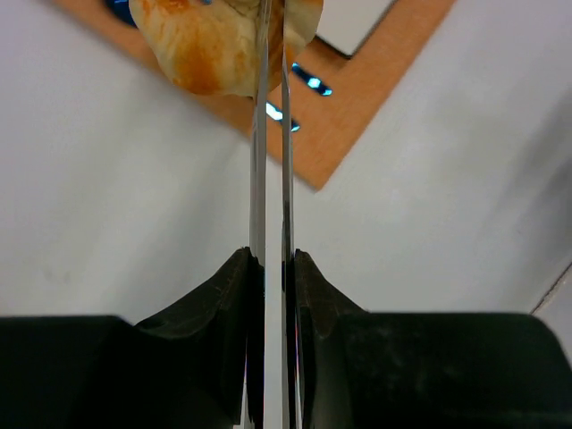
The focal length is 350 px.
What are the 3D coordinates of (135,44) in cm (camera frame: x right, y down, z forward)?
(-13.9, -15.4, 31.3)

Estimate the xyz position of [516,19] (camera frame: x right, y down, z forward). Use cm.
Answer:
(23.7, -20.4, 36.2)

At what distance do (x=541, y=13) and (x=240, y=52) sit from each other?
0.36m

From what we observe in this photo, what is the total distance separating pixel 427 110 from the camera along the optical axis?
36.6 centimetres

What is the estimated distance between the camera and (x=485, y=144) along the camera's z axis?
0.38 meters

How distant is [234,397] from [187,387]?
0.06 metres

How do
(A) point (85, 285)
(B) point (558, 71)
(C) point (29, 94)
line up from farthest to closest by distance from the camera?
(B) point (558, 71), (A) point (85, 285), (C) point (29, 94)

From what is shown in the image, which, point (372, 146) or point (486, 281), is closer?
point (372, 146)

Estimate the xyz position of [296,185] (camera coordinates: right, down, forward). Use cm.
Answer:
(0.7, -3.0, 35.9)

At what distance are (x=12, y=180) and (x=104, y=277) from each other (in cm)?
12.2

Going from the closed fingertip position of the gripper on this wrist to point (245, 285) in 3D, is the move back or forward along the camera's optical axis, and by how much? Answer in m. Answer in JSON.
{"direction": "back", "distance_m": 0.020}

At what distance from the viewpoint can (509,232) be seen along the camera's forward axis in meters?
0.40

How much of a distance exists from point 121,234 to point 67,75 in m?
0.15

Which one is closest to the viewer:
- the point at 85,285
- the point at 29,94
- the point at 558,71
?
the point at 29,94

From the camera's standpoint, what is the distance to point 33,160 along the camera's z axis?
1.059ft

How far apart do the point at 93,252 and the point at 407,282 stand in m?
0.33

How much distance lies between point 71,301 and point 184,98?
231mm

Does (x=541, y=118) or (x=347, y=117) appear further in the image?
(x=541, y=118)

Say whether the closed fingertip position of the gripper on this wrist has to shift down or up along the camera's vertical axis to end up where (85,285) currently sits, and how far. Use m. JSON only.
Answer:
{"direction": "down", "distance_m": 0.052}

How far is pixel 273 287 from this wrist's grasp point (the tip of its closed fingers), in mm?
227

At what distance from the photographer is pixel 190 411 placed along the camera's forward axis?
0.07 m

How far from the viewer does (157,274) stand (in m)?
0.36

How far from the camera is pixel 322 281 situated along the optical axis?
106mm

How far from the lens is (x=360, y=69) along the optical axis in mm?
340

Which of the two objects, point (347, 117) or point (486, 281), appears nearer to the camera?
point (347, 117)

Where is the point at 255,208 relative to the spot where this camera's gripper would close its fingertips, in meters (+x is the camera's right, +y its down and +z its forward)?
(-0.028, -0.025, 0.206)

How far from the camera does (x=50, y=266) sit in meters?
0.34
